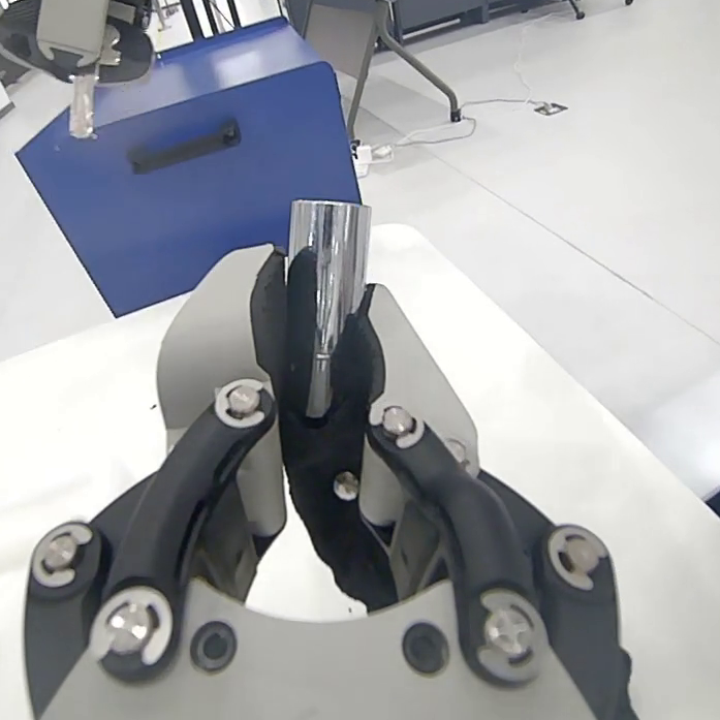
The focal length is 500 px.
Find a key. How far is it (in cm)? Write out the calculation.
Position in the image: (84, 110)
Edges: (80, 139), (84, 76)
Span in the image = √((84 − 80)² + (139 − 76)²) = 63 px
Physical span ≈ 2.4 cm
Distance = focal length × physical span / span in the image = 500 × 2.4 / 63 = 19.0 cm
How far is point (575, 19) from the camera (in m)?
3.601
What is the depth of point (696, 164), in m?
1.745
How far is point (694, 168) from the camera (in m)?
1.728
